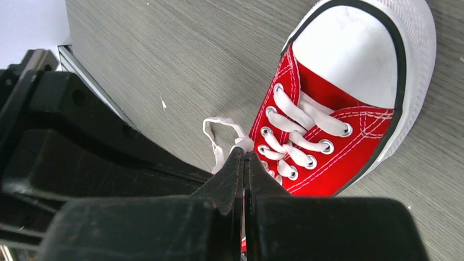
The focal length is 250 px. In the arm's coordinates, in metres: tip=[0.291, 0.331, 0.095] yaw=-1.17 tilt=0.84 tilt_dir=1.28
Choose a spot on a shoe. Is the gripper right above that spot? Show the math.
Shoe: pixel (341, 107)
Spot straight below the gripper: (278, 134)
Error right in the image ~ 0.037 m
Error up in the image ~ 0.027 m
Image right, in the arm's axes = (cos(yaw), sin(yaw)) = (cos(-1.17), sin(-1.17)) = (0.390, -0.921)
Image up, in the arm's axes = (-sin(yaw), cos(yaw)) = (0.921, 0.390)
Move = error right * image right + error up * image up = 0.037 * (0.390, -0.921) + 0.027 * (0.921, 0.390) = (0.039, -0.024) m
Target = tip + move = (0.291, 0.331) + (0.039, -0.024) = (0.330, 0.307) m
Distance to move = sqrt(0.039**2 + (-0.024)**2) = 0.046 m
Lined up (within 0.02 m)? 0.046 >= 0.02, so no
